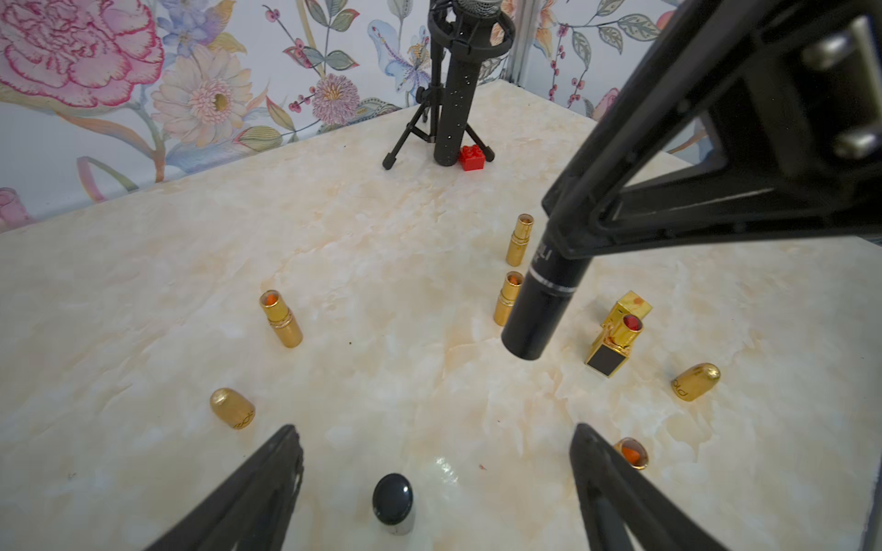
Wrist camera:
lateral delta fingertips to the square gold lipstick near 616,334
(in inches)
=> 5.7in to the right
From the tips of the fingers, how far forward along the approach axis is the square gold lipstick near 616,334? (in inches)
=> 5.4in
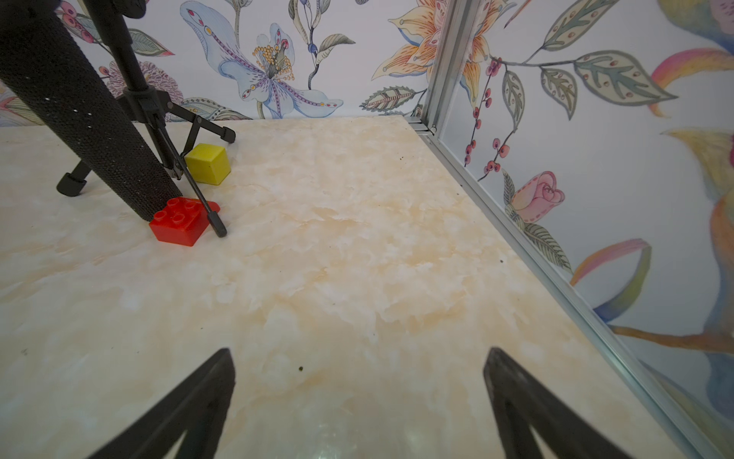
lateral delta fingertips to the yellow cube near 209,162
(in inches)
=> 6.2in to the left
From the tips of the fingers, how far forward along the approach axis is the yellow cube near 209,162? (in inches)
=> 7.8in
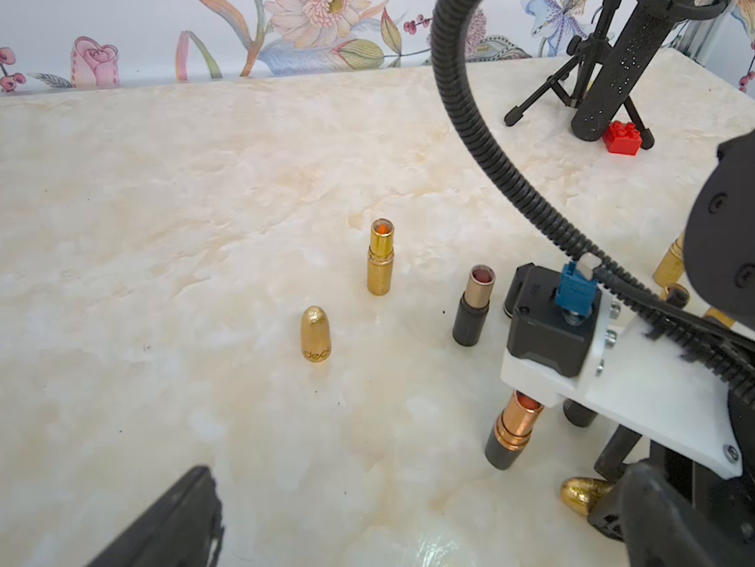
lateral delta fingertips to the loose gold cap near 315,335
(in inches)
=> 2.6in to the left
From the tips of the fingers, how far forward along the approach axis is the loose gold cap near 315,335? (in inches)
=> 6.6in
